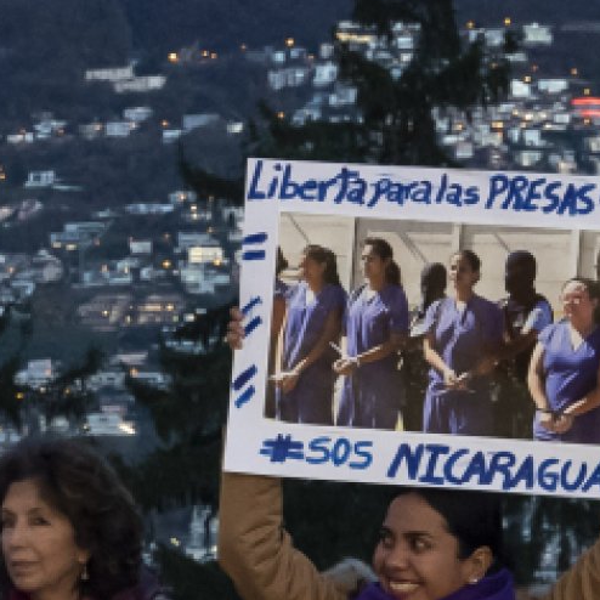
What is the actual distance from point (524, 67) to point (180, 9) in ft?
137

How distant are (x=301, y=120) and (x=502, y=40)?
7.40 feet

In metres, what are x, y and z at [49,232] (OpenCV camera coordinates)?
(-4.81, -1.29, 47.00)

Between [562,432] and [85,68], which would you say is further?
[85,68]

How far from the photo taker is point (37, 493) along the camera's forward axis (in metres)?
4.29

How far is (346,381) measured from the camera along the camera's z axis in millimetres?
4292

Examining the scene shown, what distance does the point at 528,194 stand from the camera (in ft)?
14.0

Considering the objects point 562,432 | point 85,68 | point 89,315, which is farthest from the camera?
point 85,68

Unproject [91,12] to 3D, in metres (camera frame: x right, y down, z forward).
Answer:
(-5.77, -7.96, 67.92)

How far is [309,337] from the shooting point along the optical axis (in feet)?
14.2

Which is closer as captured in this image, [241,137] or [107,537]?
[107,537]

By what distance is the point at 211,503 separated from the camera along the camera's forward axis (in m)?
22.5

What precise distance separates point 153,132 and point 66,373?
95.8ft

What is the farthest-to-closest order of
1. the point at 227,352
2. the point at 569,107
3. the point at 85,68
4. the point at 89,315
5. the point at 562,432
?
the point at 85,68 > the point at 569,107 > the point at 89,315 > the point at 227,352 > the point at 562,432

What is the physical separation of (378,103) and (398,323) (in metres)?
19.8

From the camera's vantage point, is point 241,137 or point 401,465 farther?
point 241,137

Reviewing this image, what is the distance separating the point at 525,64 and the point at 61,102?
32299mm

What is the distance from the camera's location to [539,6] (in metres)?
60.7

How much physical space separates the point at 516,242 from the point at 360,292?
0.29m

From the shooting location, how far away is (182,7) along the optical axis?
222 ft

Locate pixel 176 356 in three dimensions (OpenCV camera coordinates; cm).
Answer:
(-118, 54, 2339)

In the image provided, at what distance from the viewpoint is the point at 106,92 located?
192 ft

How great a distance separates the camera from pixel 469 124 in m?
26.0
